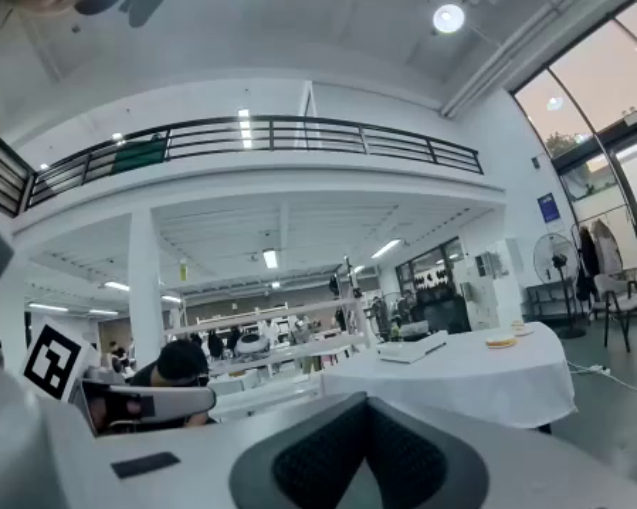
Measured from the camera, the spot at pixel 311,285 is 24.2 ft away.
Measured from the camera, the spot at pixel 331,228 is 13.9 ft away.
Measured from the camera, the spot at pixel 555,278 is 7.2 ft away.
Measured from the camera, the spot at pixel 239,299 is 23.1 ft away.
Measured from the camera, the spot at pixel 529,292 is 8.5 ft away.
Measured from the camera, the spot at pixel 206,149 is 8.8 ft away.
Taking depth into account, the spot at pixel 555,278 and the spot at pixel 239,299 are 27.0 ft apart.
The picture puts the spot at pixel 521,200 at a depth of 9.4 ft.
